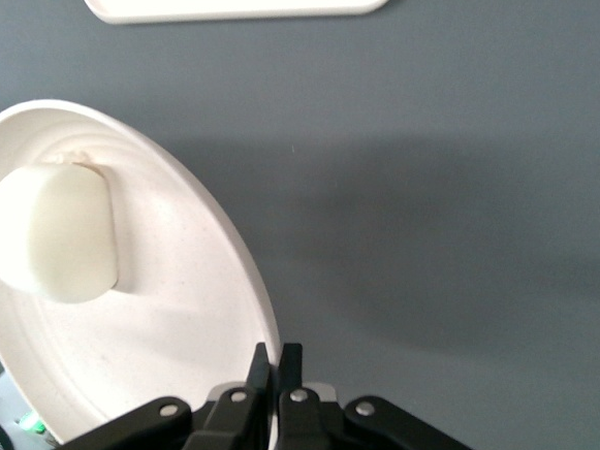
Could you tell me how far apart the spot at pixel (500, 78) and the spot at pixel (495, 284) really are?
About 17 cm.
Taking depth into account, what's the distance between the spot at pixel (126, 427) and the spot at pixel (551, 323)?
About 37 cm.
Which is closer to where the photo was taken from, the spot at pixel (551, 323) or the spot at pixel (125, 394)?
The spot at pixel (125, 394).
Nearer to camera: the spot at pixel (495, 284), or the spot at pixel (144, 294)?
The spot at pixel (144, 294).
Check whether the distance from the camera to the spot at pixel (433, 96) exceeds 50 cm.
No.
how far away is the spot at pixel (500, 78) from the camera in this shot
About 29 cm.
Give the depth of the spot at pixel (126, 427) relative to the camera.
About 10 cm.
Next, the distance between the spot at pixel (125, 394) and the spot at pixel (144, 294).
About 6 cm.
